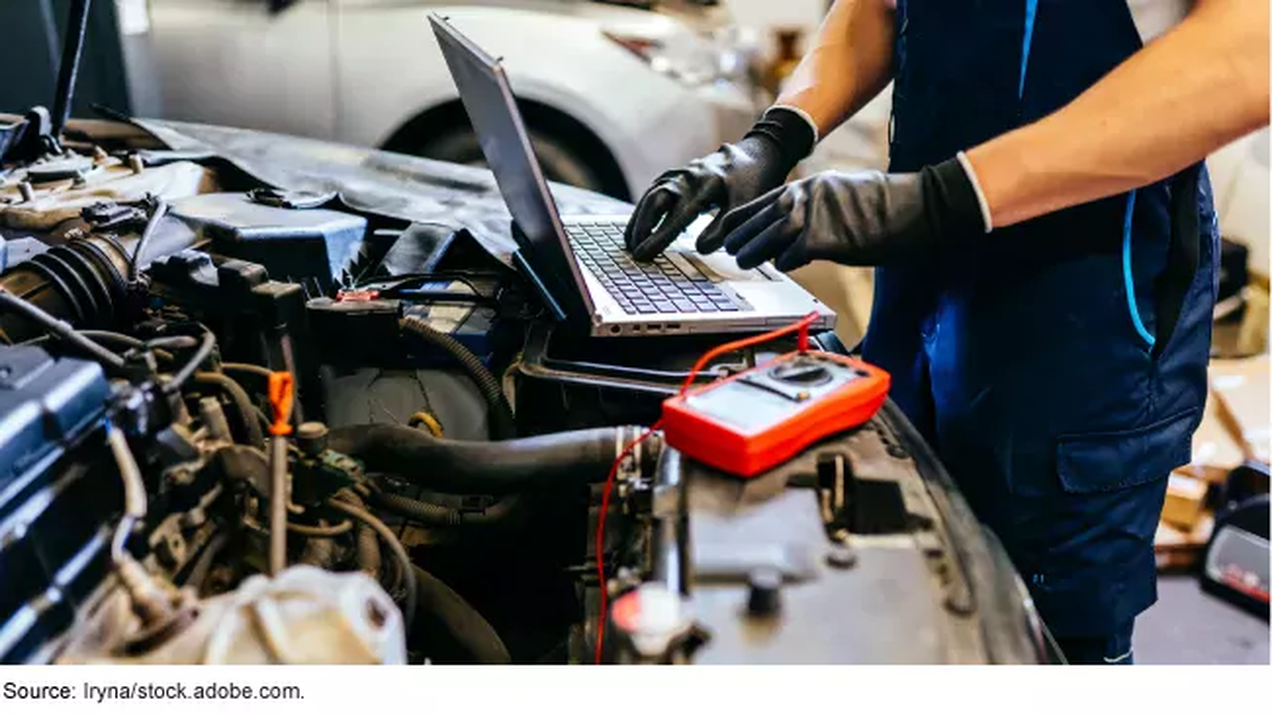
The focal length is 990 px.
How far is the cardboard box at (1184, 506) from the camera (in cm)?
217.7
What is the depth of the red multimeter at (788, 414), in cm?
82.4
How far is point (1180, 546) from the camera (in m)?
2.18
